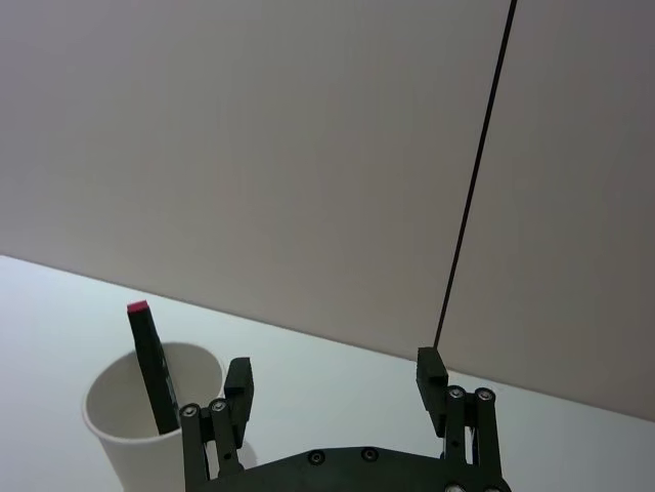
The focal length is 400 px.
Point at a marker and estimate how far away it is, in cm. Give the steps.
Pixel: (150, 356)
Endpoints: (141, 370), (166, 363)
Span in the image = sqrt((166 - 141)^2 + (370 - 363)^2) = 26 px
Actual span: about 1.7 cm
Distance from the camera = focal length * actual span / span in the image = 400 * 1.7 / 26 = 26.2 cm
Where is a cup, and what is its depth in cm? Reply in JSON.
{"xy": [146, 458], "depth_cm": 23.7}
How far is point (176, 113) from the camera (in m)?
0.423
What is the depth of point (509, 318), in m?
0.406
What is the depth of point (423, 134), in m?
0.355
